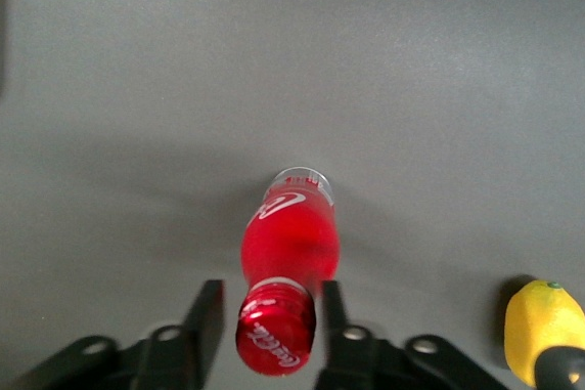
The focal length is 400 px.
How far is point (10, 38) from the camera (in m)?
0.304
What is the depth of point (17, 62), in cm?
30.7
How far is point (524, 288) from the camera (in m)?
0.300
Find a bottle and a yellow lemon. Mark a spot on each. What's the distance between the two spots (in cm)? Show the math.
Bottle: at (289, 248), depth ~ 17.1 cm
Yellow lemon: at (544, 318), depth ~ 27.7 cm
Gap across the image ~ 19.5 cm
Depth gap = 27.7 - 17.1 = 10.6 cm
Distance = sqrt(gap across the image**2 + depth gap**2) = sqrt(19.5**2 + 10.6**2) = 22.2 cm
